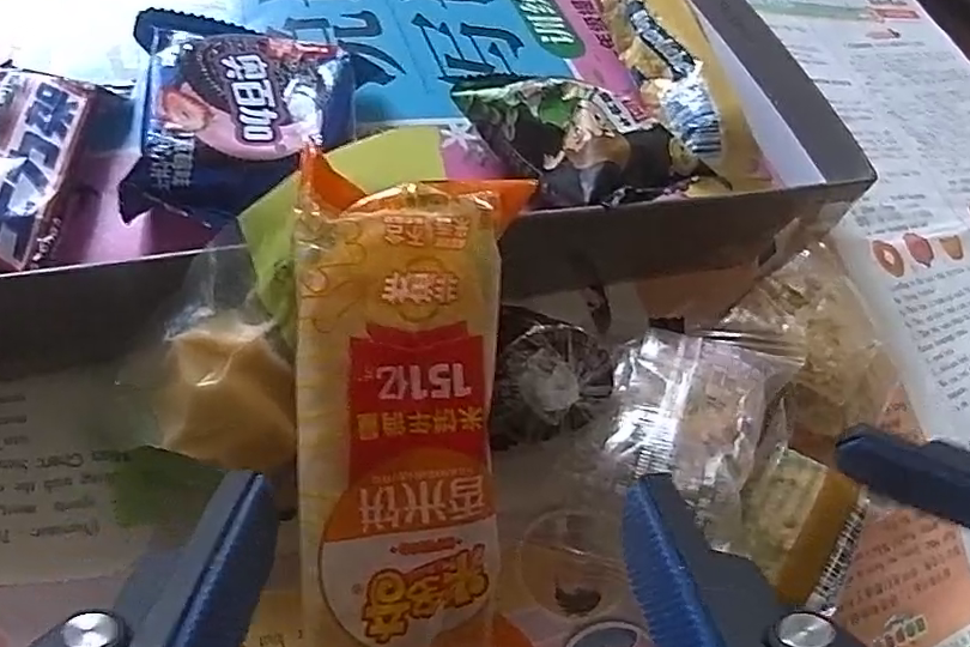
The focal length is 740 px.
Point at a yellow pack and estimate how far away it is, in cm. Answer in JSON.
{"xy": [664, 50], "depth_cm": 22.7}
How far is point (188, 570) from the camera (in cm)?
8.4
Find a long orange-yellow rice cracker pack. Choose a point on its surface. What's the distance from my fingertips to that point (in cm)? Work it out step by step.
Where the fingertips would meet: pixel (454, 488), depth ≈ 13.1 cm
Long orange-yellow rice cracker pack: pixel (400, 434), depth ≈ 11.8 cm
Forward = object depth − fingertip depth = 11.8 − 13.1 = -1.3 cm
Right of the fingertips ≈ -0.9 cm
Down from the fingertips ≈ -1.2 cm
Total distance = √(forward² + right² + down²) = √((-1.3)² + (-0.9)² + (-1.2)²) = 2.0 cm
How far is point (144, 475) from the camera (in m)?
0.14
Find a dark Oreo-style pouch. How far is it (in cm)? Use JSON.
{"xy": [232, 110], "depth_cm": 16.3}
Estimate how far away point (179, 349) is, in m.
0.13
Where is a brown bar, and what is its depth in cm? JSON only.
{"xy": [17, 182], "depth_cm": 14.4}
